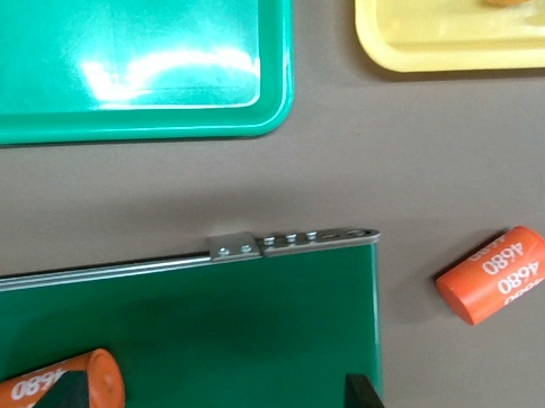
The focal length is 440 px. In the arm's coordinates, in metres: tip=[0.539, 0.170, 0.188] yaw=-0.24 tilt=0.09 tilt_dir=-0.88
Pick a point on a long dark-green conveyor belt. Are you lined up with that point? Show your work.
Long dark-green conveyor belt: pixel (225, 314)
Spot straight below the gripper: (217, 286)
Error right in the picture ≈ 0.005 m
Error up in the picture ≈ -0.019 m
Picture right, in the arm's axes = (cos(yaw), sin(yaw)) = (cos(-0.24), sin(-0.24)) = (0.971, -0.238)
Picture up, in the arm's axes = (-sin(yaw), cos(yaw)) = (0.238, 0.971)
Move = error right * picture right + error up * picture up = 0.005 * (0.971, -0.238) + (-0.019) * (0.238, 0.971) = (0.000, -0.020) m
New position = tip + move = (0.539, 0.170) + (0.000, -0.020) = (0.539, 0.150) m
Distance to move = sqrt(0.000^2 + (-0.020)^2) = 0.02000 m
Lined up (within 0.02 m)? 0.02000 >= 0.02, so no
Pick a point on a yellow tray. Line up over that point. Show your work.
Yellow tray: pixel (417, 50)
Spot straight below the gripper: (217, 286)
Error right in the picture ≈ 0.150 m
Error up in the picture ≈ 0.159 m
Picture right, in the arm's axes = (cos(yaw), sin(yaw)) = (cos(-0.24), sin(-0.24)) = (0.971, -0.238)
Picture up, in the arm's axes = (-sin(yaw), cos(yaw)) = (0.238, 0.971)
Move = error right * picture right + error up * picture up = 0.150 * (0.971, -0.238) + 0.159 * (0.238, 0.971) = (0.183, 0.119) m
New position = tip + move = (0.539, 0.170) + (0.183, 0.119) = (0.722, 0.289) m
Distance to move = sqrt(0.183^2 + 0.119^2) = 0.218 m
Already lined up (within 0.02 m)? 0.218 >= 0.02, so no
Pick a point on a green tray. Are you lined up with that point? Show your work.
Green tray: pixel (99, 21)
Spot straight below the gripper: (217, 286)
Error right in the picture ≈ -0.080 m
Error up in the picture ≈ 0.181 m
Picture right, in the arm's axes = (cos(yaw), sin(yaw)) = (cos(-0.24), sin(-0.24)) = (0.971, -0.238)
Picture up, in the arm's axes = (-sin(yaw), cos(yaw)) = (0.238, 0.971)
Move = error right * picture right + error up * picture up = -0.080 * (0.971, -0.238) + 0.181 * (0.238, 0.971) = (-0.035, 0.195) m
New position = tip + move = (0.539, 0.170) + (-0.035, 0.195) = (0.504, 0.365) m
Distance to move = sqrt((-0.035)^2 + 0.195^2) = 0.198 m
Lined up (within 0.02 m)? 0.198 >= 0.02, so no
